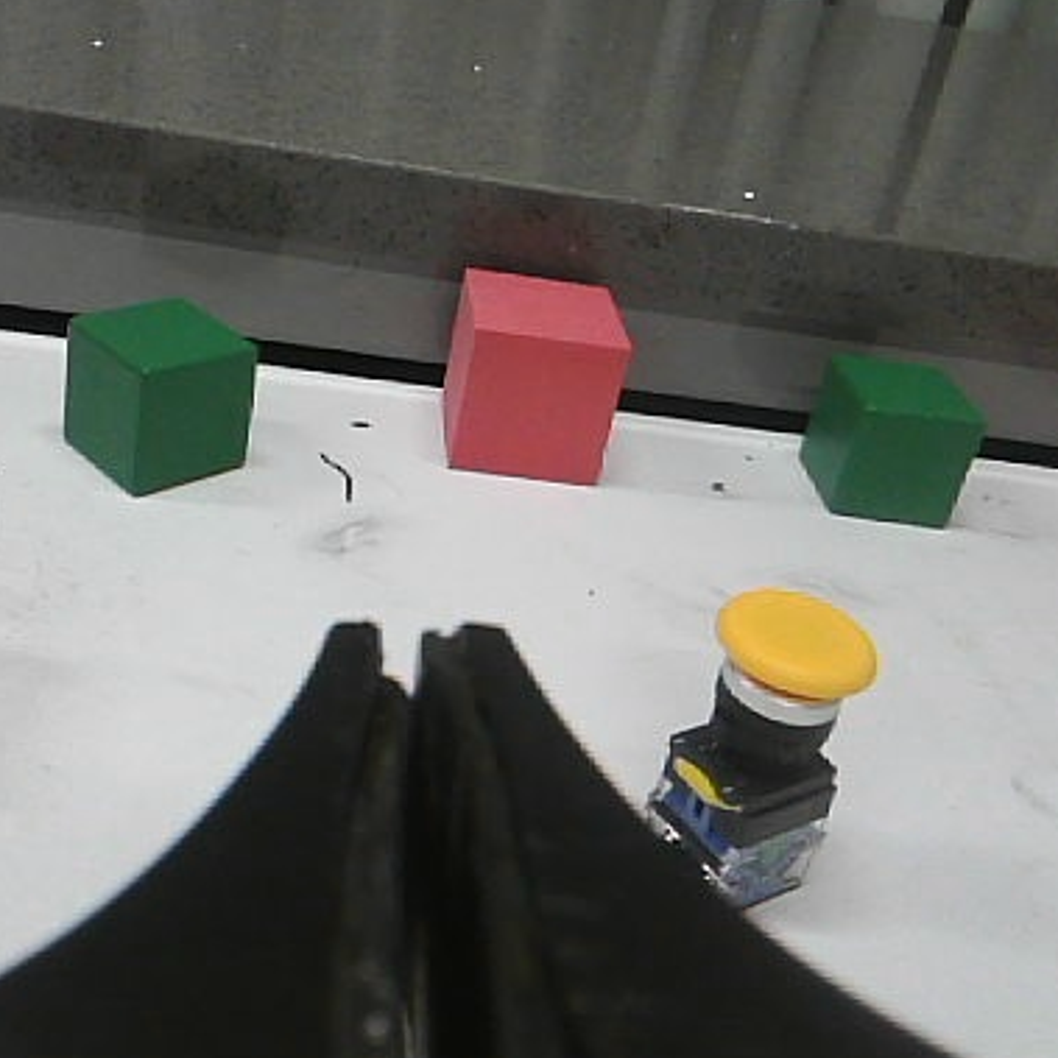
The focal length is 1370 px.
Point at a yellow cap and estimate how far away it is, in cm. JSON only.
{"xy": [799, 643], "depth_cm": 32.6}
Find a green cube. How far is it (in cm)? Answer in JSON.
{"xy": [160, 378], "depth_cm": 45.7}
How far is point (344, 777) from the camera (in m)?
0.093
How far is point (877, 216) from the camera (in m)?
0.590
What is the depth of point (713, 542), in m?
0.510
